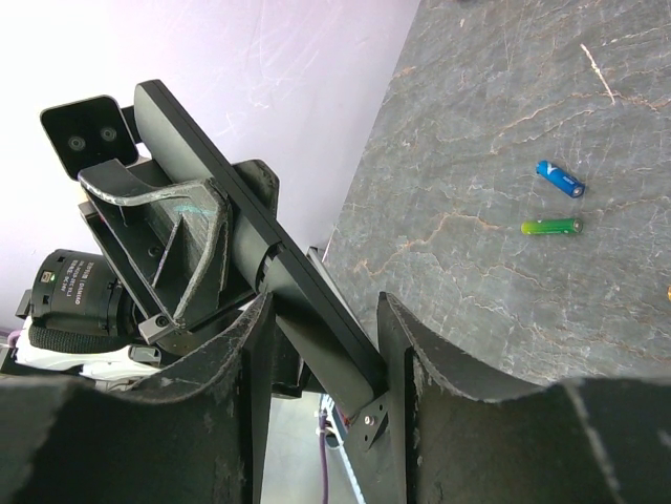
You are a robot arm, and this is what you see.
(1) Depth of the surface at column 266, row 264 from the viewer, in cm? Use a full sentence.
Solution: In this image, the depth of the surface at column 266, row 264 is roughly 14.5 cm.
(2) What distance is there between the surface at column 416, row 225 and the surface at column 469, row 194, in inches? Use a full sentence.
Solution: From the surface at column 416, row 225 to the surface at column 469, row 194 it is 3.2 in.
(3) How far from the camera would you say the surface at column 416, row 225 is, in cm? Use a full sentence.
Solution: The estimated depth of the surface at column 416, row 225 from the camera is 45.7 cm.
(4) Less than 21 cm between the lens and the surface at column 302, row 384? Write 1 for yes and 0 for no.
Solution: 0
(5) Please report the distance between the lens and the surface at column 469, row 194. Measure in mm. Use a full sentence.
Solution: The surface at column 469, row 194 is at a depth of 388 mm.
